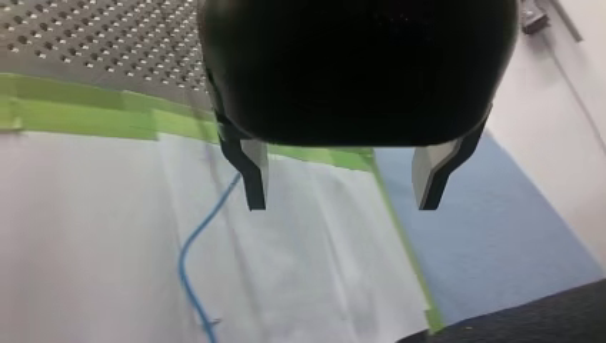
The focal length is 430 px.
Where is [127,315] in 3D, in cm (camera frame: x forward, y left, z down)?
(32.9, 13.6, 9.8)

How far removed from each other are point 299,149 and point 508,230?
0.58 metres

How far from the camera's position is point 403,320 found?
2.125ft

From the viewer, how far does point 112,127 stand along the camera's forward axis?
15.17 inches

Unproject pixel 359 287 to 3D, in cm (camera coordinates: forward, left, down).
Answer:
(59.6, -7.1, 14.1)

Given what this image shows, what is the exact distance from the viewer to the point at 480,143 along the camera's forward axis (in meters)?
1.08

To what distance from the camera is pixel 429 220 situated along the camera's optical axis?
89.9 centimetres

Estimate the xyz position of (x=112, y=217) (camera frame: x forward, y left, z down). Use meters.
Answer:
(0.351, 0.158, 0.026)

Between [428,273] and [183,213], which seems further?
[428,273]

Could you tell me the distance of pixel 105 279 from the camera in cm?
32.6

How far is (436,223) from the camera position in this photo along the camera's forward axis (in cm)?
90.0

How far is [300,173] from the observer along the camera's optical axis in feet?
1.91

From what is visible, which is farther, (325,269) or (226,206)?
(325,269)

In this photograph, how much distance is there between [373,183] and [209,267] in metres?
0.41

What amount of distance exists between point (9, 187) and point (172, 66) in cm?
23.0

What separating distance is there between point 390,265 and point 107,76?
0.47 m

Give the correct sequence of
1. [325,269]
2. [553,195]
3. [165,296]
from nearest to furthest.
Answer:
[165,296], [325,269], [553,195]

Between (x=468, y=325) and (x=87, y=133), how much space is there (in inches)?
21.74

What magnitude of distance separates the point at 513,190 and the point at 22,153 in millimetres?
979

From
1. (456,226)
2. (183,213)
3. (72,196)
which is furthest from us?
(456,226)

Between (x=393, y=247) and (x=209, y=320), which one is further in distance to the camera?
(x=393, y=247)

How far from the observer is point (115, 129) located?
38.7 cm

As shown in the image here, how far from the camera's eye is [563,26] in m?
1.16
